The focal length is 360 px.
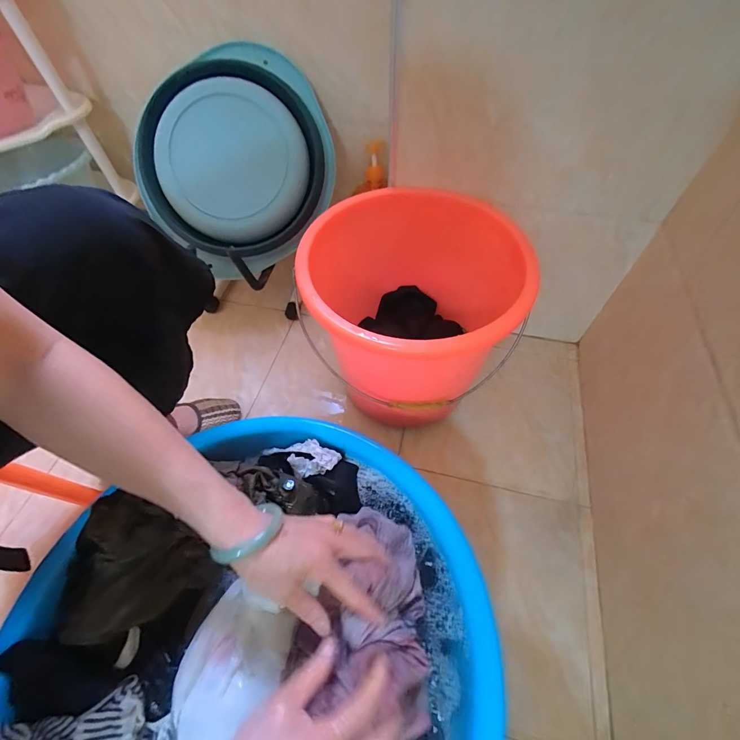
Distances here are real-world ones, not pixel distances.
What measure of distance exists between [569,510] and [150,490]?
0.592m

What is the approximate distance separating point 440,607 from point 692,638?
0.247 meters

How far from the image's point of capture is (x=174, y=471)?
0.306 m

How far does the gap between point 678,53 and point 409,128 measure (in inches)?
12.72

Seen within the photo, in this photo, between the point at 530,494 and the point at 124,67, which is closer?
the point at 530,494

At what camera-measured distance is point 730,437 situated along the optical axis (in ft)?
1.189

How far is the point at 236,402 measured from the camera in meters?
0.681

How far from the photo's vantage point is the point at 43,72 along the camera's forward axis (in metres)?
0.688

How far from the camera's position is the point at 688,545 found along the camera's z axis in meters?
0.391

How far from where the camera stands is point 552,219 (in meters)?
0.593

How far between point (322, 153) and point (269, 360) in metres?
0.417

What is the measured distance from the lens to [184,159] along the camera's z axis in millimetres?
665

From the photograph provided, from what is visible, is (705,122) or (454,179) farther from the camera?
(454,179)

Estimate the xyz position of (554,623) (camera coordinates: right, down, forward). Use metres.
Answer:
(0.255, 0.352, 0.501)

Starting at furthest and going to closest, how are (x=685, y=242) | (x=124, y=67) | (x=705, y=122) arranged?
(x=124, y=67), (x=685, y=242), (x=705, y=122)

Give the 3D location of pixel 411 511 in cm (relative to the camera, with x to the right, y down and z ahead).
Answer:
(5.0, 17.2, 43.8)

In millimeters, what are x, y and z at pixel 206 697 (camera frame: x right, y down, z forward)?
(-153, 308, 339)

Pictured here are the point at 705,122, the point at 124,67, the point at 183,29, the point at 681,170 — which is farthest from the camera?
the point at 124,67

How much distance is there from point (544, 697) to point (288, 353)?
0.682m

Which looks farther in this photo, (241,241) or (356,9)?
(241,241)

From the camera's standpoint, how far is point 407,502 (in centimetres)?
44.3

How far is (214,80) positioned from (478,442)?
2.648 feet

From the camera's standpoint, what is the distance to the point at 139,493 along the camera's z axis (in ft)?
1.011
